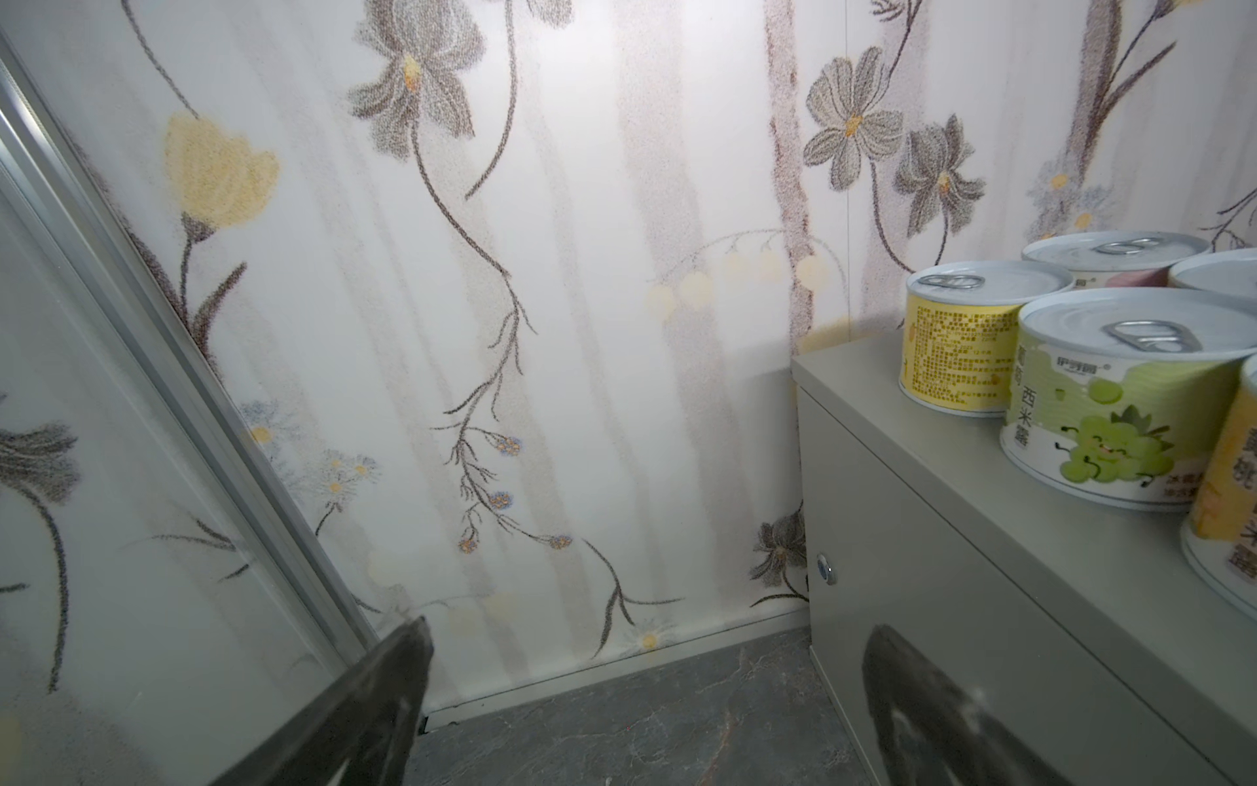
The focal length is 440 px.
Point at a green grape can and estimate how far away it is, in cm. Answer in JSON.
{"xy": [1128, 361], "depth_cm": 15.8}
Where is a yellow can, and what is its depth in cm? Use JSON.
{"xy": [966, 299], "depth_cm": 22.6}
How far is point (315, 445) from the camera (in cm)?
41.8
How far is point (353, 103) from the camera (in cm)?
33.0
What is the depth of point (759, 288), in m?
0.43
